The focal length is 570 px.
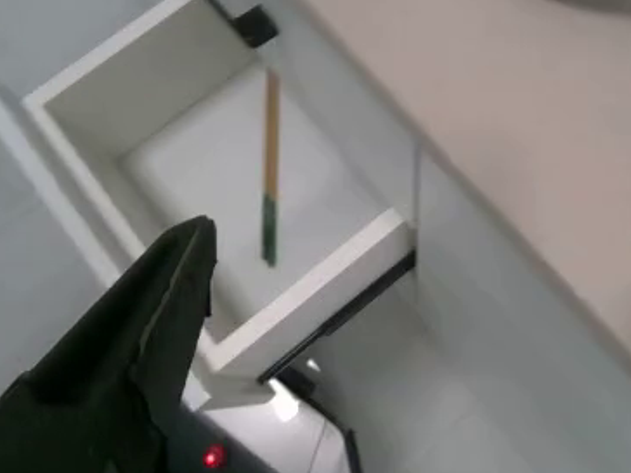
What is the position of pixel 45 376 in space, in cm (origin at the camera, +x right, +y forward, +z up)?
(-3.7, 8.3, -1.9)

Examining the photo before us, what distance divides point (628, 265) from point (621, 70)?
84 millimetres

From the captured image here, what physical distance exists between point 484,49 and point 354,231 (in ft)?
1.379

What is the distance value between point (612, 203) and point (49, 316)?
1091mm

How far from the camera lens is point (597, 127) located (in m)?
0.215

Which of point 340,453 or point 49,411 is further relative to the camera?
point 340,453

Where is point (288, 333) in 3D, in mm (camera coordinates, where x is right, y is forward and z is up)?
(-26, 575, -97)

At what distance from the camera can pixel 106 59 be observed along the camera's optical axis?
1.917 feet

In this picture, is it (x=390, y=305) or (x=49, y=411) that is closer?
(x=49, y=411)

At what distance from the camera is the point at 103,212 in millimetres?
535

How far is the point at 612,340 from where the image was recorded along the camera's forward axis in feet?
0.654

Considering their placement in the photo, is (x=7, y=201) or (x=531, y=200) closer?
(x=531, y=200)

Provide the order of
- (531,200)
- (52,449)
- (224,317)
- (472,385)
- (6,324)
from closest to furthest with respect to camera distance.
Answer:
(52,449), (531,200), (224,317), (472,385), (6,324)

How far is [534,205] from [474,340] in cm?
34.4

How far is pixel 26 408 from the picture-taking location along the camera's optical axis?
0.257 feet

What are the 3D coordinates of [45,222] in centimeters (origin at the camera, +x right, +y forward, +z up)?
(-50.3, 114.8, 2.6)

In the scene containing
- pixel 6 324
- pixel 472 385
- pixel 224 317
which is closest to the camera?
pixel 224 317

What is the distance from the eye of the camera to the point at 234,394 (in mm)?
531

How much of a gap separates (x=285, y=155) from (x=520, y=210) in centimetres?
49.2

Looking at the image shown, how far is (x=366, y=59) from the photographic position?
0.231 meters

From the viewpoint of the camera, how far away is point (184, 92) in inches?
26.84

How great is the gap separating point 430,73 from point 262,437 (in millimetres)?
627

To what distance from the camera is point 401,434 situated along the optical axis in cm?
89.1
